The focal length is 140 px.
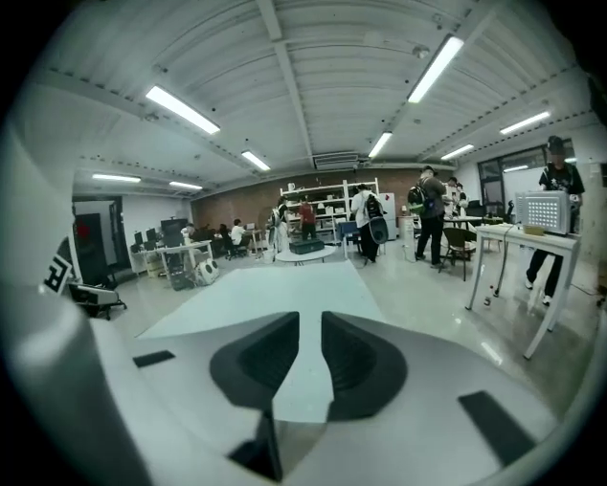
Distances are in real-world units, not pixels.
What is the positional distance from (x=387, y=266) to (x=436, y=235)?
937 millimetres

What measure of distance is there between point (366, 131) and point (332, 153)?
3.624ft

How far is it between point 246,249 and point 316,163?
354.2 cm

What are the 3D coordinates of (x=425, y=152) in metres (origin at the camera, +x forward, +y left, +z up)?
(3.253, -3.892, 2.917)

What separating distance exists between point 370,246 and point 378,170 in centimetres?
325.5

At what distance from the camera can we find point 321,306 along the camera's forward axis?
1.375ft

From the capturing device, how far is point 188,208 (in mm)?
4939

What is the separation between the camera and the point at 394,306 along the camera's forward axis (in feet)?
3.885

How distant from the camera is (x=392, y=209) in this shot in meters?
3.954

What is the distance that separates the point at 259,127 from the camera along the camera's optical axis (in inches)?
91.07

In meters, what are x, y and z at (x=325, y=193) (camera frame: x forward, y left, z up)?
(4.438, -0.716, 1.586)

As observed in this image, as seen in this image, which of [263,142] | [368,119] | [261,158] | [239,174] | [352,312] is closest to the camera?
[352,312]

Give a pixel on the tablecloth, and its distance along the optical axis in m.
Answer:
(277, 288), 0.583 m

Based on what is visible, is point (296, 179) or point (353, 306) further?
point (296, 179)

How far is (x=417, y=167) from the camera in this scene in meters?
3.817

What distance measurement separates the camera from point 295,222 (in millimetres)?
4463

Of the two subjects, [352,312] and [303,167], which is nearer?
[352,312]

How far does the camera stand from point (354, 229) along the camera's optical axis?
2.757 m
